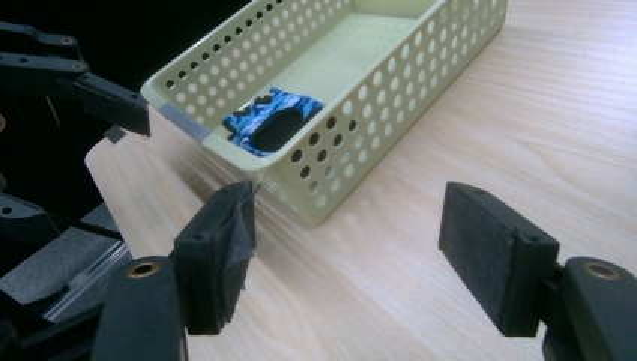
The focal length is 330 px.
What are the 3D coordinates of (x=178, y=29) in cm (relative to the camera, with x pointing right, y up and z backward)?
(-43.4, 46.9, -101.0)

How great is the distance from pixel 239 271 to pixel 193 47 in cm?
30.3

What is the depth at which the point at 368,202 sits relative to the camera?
0.239 m

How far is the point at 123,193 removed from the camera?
14.02 inches

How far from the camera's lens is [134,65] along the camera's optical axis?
98.8 cm

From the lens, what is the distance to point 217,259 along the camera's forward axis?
0.068m

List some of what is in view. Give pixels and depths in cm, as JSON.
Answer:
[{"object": "basket", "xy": [353, 142], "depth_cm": 22.2}]

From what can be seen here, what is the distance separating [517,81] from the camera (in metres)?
0.260

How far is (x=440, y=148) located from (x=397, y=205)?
0.192ft

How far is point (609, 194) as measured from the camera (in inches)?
7.35

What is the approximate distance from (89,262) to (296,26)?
1357 mm

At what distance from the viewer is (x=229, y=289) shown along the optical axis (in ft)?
0.244

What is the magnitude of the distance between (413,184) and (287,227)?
99 mm

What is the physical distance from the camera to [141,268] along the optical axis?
0.217 feet

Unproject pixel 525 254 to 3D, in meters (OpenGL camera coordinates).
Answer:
(0.043, -0.015, -0.067)

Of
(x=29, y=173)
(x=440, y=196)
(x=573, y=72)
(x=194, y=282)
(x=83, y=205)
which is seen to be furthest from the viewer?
(x=83, y=205)

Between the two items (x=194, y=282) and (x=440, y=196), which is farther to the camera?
(x=440, y=196)

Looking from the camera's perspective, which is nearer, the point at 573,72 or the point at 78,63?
the point at 78,63
